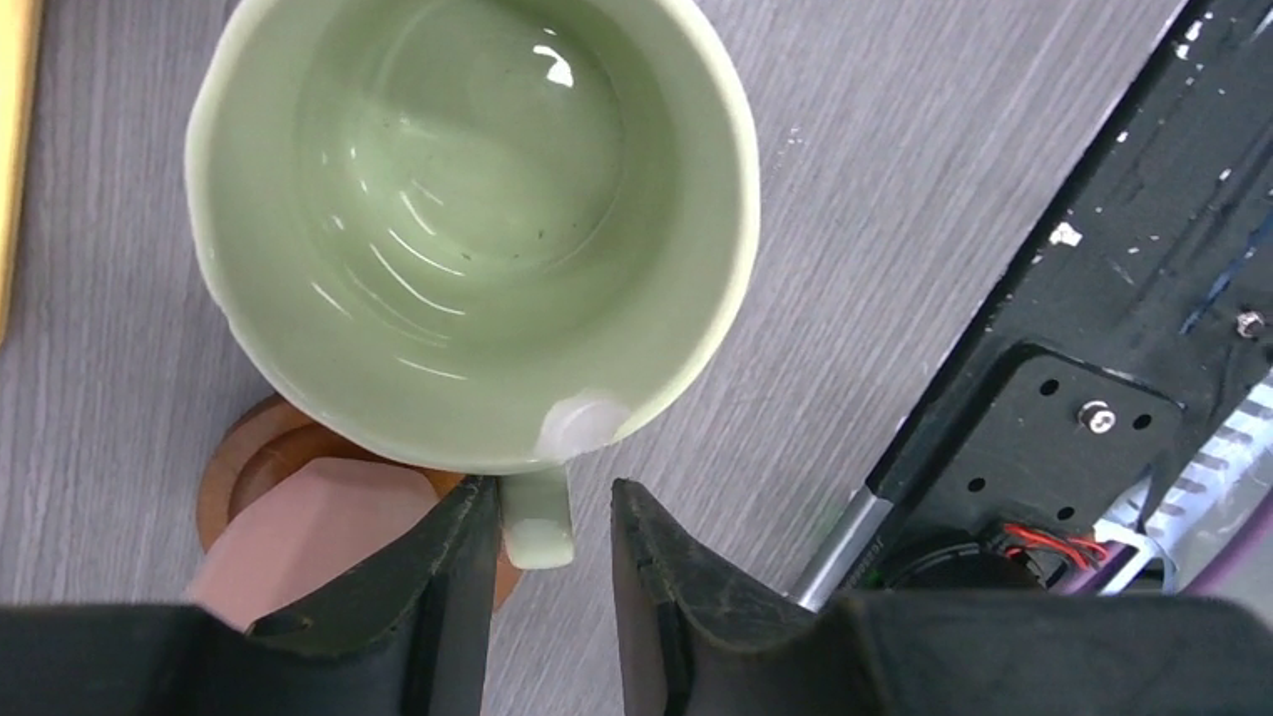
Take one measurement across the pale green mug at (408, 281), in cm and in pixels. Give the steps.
Actual size ~ 8.5 cm
Opposite edges: (206, 281), (746, 281)
Size in pixels = 746 - 206 = 540 px
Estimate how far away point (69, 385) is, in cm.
22.1
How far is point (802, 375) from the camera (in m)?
0.24
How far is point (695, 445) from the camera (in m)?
0.25
